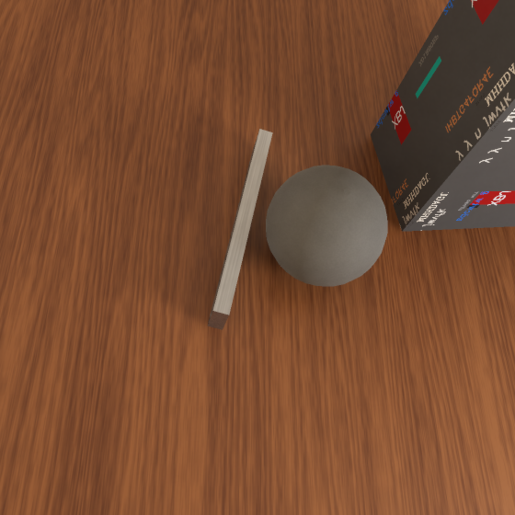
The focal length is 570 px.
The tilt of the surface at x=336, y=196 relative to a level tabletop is 10°.
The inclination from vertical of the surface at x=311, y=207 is 54°.
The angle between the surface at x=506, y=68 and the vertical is 0°.
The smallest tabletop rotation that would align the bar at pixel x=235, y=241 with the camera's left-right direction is 79°.
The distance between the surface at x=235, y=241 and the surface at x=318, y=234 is 51mm.
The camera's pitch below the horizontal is 59°.
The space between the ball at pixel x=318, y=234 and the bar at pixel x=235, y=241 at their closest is 8mm.
